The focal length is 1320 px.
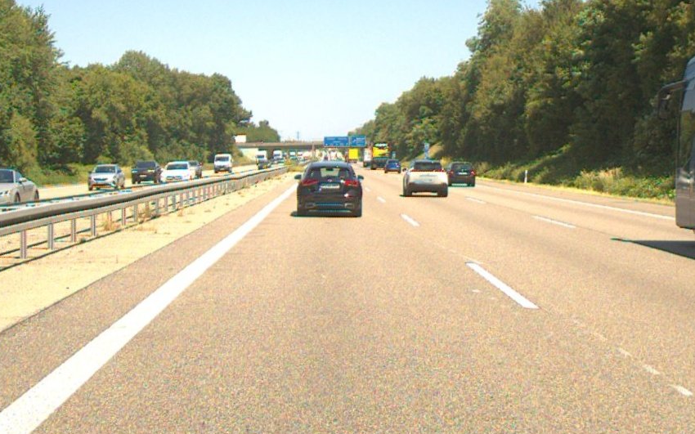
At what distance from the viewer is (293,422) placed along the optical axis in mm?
7557

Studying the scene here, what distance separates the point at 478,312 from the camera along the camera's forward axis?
42.5ft

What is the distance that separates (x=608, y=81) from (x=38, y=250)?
61265 mm

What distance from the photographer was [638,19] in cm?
7725

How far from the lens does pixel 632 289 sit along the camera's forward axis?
1533 centimetres

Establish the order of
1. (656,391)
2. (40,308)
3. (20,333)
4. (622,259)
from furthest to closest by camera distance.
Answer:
1. (622,259)
2. (40,308)
3. (20,333)
4. (656,391)

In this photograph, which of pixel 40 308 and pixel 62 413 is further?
pixel 40 308

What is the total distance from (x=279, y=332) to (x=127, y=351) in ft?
5.24

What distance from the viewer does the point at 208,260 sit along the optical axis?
19162 mm

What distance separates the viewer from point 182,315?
1260 cm

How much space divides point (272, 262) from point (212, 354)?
8425 millimetres

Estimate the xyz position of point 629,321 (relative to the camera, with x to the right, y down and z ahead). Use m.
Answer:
(2.65, 0.93, 12.41)

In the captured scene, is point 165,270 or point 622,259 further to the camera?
point 622,259

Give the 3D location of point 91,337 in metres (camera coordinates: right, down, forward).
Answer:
(-2.08, 0.93, 10.77)

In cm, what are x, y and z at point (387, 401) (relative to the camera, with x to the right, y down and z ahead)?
(25, 108, 817)

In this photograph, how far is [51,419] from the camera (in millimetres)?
7551

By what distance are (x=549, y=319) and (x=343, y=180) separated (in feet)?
70.4

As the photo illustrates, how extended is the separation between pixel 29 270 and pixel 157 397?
31.7 feet

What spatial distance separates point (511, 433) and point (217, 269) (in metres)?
10.6

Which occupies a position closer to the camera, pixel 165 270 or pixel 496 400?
pixel 496 400

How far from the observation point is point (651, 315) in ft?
42.1

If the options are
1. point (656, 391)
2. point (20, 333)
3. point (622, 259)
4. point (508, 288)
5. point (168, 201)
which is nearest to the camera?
point (656, 391)

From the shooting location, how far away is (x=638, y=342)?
36.0 ft
